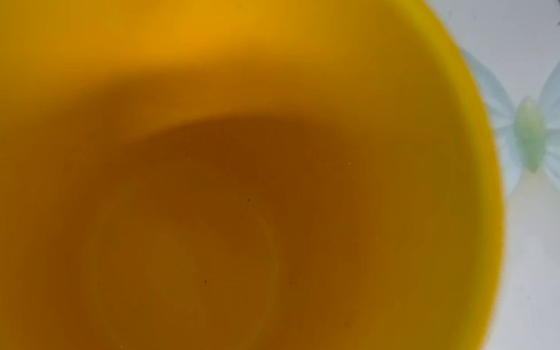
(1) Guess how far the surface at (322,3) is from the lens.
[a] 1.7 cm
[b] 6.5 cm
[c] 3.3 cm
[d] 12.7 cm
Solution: [b]
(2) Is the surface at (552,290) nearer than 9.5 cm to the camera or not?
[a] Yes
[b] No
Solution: [b]
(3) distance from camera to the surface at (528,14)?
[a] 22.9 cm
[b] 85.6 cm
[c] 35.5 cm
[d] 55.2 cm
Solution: [a]
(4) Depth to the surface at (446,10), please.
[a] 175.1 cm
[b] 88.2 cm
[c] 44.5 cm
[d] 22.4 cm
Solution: [d]
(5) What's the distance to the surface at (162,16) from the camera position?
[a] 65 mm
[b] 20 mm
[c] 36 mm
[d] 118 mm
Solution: [a]
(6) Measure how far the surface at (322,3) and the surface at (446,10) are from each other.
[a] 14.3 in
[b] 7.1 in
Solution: [b]
